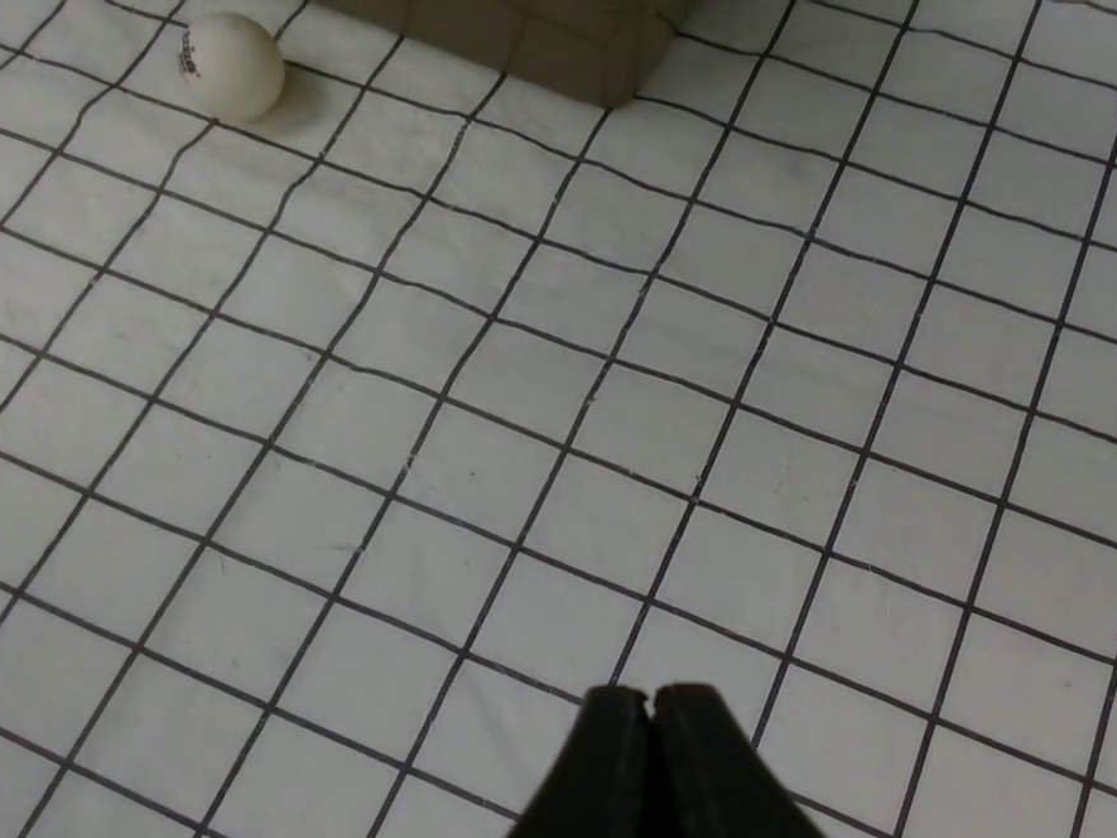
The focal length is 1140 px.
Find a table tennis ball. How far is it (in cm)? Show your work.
Location: (231, 64)
Edge pixels: (184, 83), (278, 49)
Apparent size = sqrt((278 - 184)**2 + (83 - 49)**2) = 100 px
Actual size ~ 3.8 cm
Depth = focal length * actual size / apparent size = 1140 * 3.8 / 100 = 43.3 cm
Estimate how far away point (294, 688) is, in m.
0.364
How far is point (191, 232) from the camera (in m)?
0.442
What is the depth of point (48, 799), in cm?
35.0
